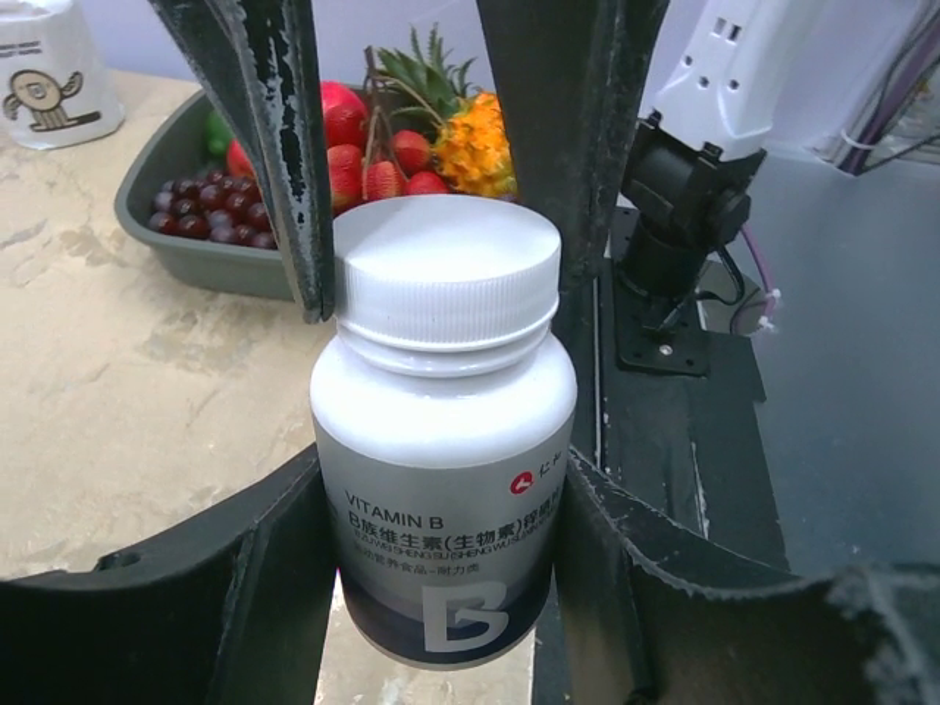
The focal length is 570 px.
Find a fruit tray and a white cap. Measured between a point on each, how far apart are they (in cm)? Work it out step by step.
Fruit tray: pixel (174, 153), depth: about 47.7 cm
White cap: pixel (442, 272), depth: about 8.1 cm
Gap across the image: about 29.8 cm
Depth gap = 47.7 - 8.1 = 39.6 cm
Distance = sqrt(gap across the image^2 + depth gap^2) = sqrt(29.8^2 + 39.6^2) = 49.6 cm
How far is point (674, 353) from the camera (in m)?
0.443
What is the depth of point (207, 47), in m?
0.077
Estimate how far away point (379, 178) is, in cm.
45.2
